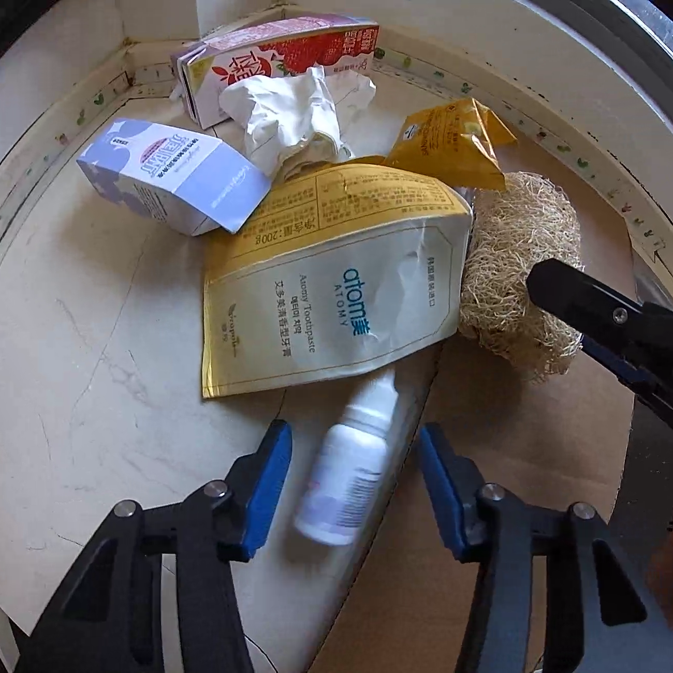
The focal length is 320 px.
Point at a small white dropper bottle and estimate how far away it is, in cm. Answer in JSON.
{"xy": [351, 464], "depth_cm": 10.8}
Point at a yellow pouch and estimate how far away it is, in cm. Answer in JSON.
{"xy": [449, 141], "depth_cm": 11.9}
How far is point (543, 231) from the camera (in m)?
0.110
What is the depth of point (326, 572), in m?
0.116
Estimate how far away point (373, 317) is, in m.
0.107
